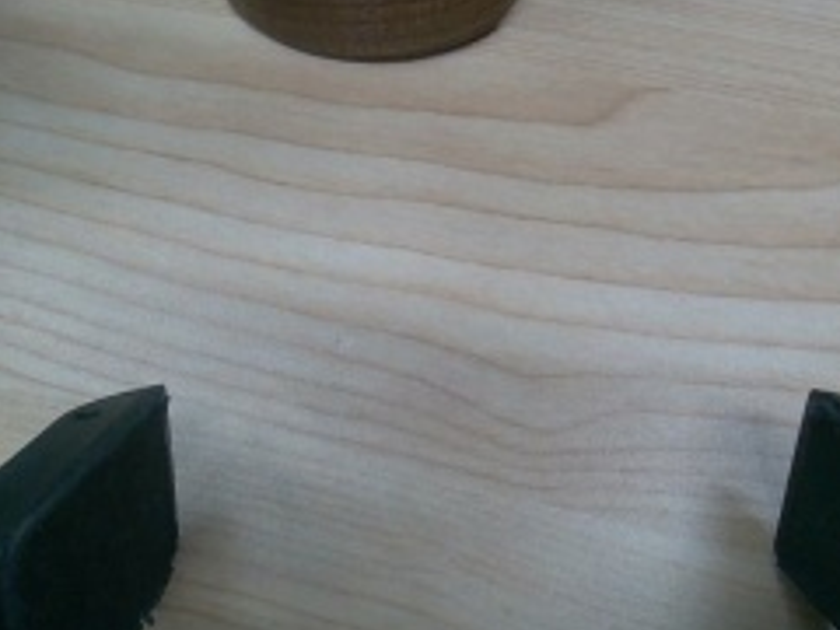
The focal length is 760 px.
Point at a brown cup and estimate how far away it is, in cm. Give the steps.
Pixel: (344, 19)
Edges: (246, 19), (502, 19)
Size in the image = 502 - 246 = 256 px
True size ≈ 4.9 cm
Distance = focal length × true size / size in the image = 760 × 4.9 / 256 = 14.5 cm
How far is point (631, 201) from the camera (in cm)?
12.9
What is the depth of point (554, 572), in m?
0.100
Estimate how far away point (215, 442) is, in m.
0.109
